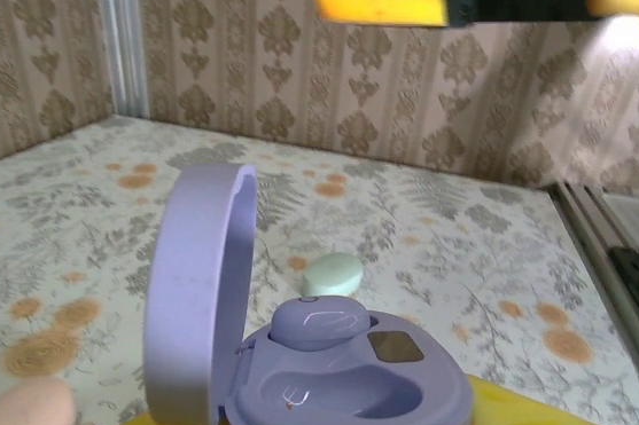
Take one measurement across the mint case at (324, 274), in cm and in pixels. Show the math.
Real size ≈ 5.1 cm
Opposite edges: (303, 274), (363, 274)
Size in pixels = 363 - 303 = 60 px
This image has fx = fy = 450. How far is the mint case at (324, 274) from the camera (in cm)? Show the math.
Depth = focal length · real size / size in pixels = 450 · 5.1 / 60 = 38.2 cm
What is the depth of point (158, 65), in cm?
74.5
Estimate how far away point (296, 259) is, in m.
0.436
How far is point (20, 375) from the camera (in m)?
0.285
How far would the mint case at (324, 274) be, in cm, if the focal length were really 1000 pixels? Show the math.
Depth = focal length · real size / size in pixels = 1000 · 5.1 / 60 = 85.0 cm
